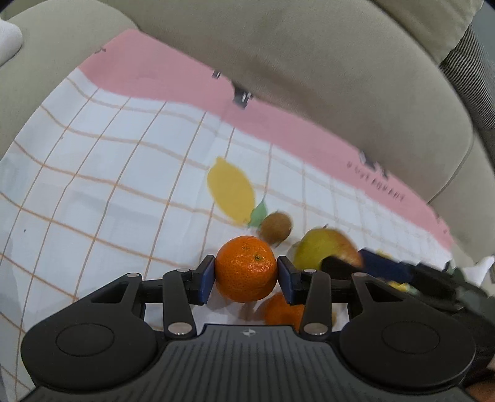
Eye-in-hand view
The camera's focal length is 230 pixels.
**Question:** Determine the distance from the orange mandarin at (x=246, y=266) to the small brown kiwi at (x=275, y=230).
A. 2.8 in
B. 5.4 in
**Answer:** A. 2.8 in

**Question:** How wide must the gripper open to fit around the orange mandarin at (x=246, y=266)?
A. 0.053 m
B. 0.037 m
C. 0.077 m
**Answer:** B. 0.037 m

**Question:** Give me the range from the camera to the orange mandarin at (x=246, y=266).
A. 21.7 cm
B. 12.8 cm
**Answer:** B. 12.8 cm

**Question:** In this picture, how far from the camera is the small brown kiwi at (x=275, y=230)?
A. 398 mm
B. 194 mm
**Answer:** B. 194 mm

